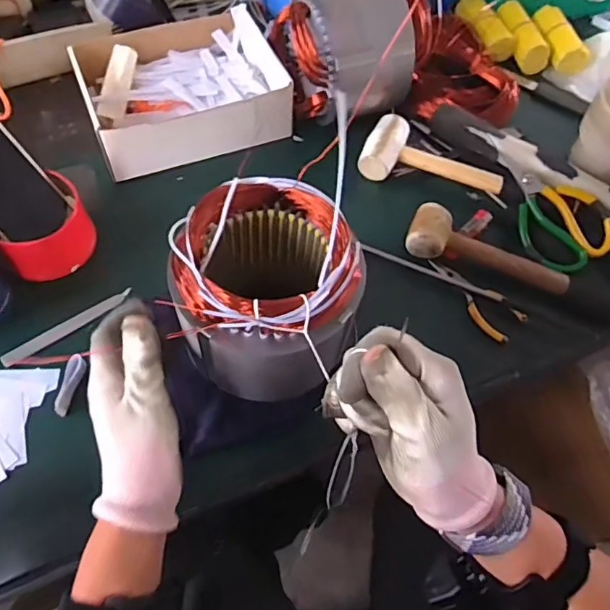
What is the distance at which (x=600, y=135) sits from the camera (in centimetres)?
62.6

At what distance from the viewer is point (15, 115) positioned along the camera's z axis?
697 millimetres

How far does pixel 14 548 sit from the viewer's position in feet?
1.406

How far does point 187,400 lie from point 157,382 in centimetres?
14.5

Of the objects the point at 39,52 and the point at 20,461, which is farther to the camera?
the point at 39,52

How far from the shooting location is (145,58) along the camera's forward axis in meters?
0.718

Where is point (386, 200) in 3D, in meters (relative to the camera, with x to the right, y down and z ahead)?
(0.106, -0.137, 0.688)

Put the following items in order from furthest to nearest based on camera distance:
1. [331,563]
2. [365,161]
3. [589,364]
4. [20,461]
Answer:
[331,563]
[589,364]
[365,161]
[20,461]

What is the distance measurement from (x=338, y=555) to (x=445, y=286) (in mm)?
792

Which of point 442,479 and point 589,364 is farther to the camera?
point 589,364

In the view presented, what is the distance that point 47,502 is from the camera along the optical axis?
0.451 meters

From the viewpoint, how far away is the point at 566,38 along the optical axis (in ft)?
2.608

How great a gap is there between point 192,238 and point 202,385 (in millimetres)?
163

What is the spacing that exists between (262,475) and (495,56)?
699 millimetres

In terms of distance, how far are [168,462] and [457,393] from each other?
0.194 meters

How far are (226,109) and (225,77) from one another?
0.092 metres

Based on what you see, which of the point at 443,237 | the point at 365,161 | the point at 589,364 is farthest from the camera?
the point at 589,364

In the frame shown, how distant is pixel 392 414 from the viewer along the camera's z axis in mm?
303

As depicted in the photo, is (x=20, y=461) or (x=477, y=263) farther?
(x=477, y=263)

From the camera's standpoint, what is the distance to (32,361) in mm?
523

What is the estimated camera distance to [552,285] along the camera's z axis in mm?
590

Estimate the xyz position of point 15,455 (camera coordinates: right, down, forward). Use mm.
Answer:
(-265, 137, 472)

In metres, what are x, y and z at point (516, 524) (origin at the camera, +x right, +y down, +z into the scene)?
(0.132, 0.137, 0.328)
